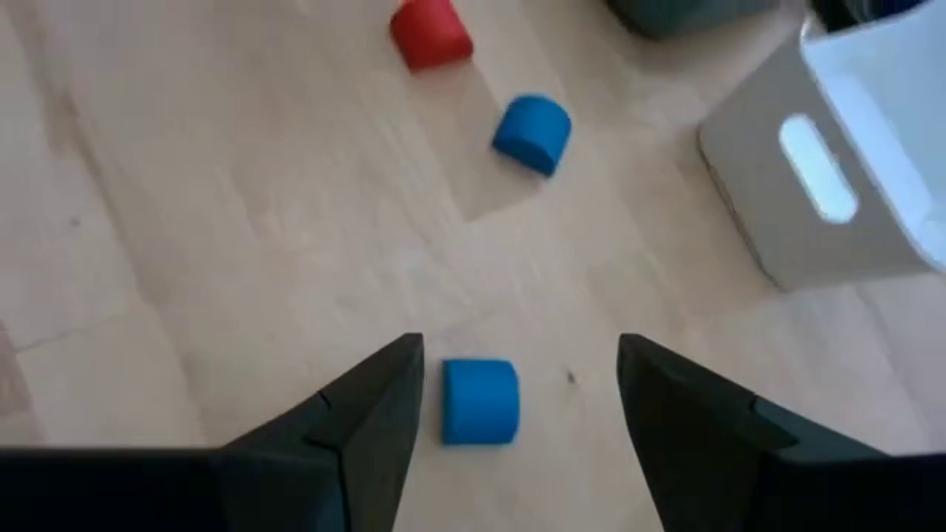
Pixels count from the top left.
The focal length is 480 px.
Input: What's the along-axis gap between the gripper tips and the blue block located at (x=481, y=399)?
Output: 69 millimeters
